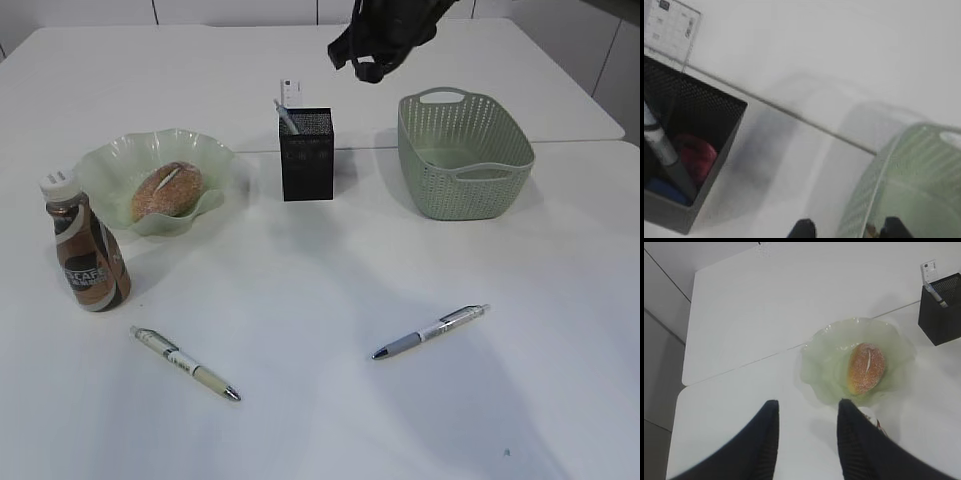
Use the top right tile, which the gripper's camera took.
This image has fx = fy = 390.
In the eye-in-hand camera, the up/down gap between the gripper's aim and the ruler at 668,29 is 42 mm up.
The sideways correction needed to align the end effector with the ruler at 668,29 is 93 mm to the left.
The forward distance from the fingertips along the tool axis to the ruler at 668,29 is 124 mm.
